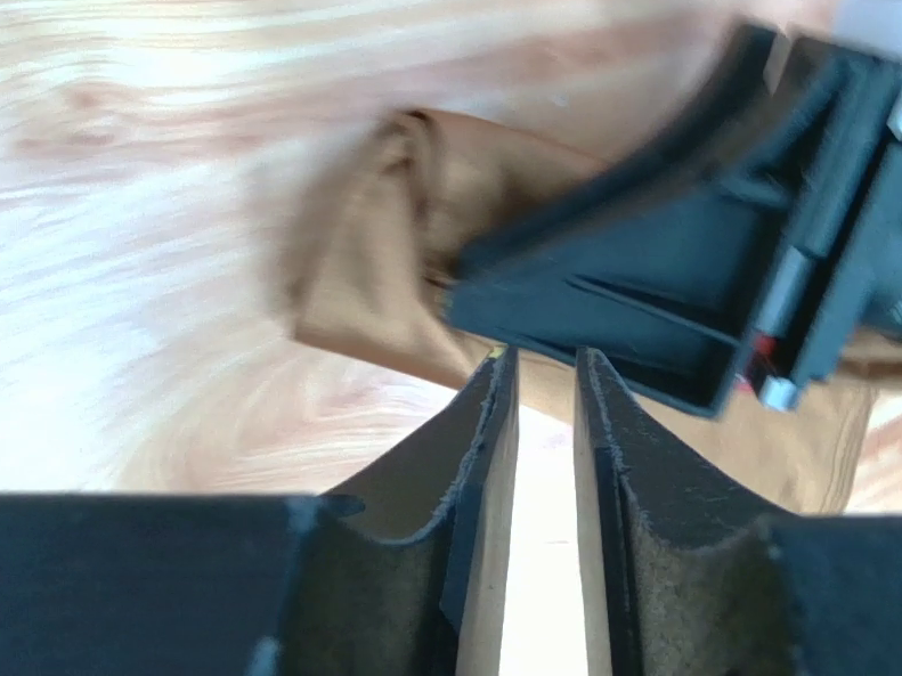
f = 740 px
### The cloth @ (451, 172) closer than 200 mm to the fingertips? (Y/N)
Y

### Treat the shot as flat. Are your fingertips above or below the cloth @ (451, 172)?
below

